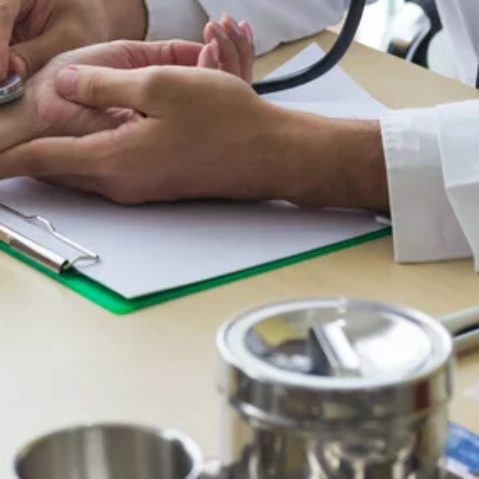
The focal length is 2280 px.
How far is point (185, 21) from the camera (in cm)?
158.2
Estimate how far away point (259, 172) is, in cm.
131.4
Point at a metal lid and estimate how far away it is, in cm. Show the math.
Position in the image: (335, 360)
Edges: (222, 357), (451, 363)
Apparent size = √((451 − 222)² + (363 − 357)²) = 229 px
True size ≈ 8.9 cm
Distance from the camera = focal length × true size / apparent size = 2280 × 8.9 / 229 = 88.6 cm
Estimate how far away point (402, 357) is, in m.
0.888
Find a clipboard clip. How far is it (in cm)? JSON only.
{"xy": [17, 237], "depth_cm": 127.0}
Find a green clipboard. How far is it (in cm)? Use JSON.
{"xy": [101, 289], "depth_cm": 122.2}
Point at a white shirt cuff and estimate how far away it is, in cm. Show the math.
Position in the image: (419, 189)
Edges: (404, 111), (434, 259)
Apparent size = √((434 − 404)² + (259 − 111)²) = 151 px
True size ≈ 8.6 cm
Distance from the camera = focal length × true size / apparent size = 2280 × 8.6 / 151 = 129.9 cm
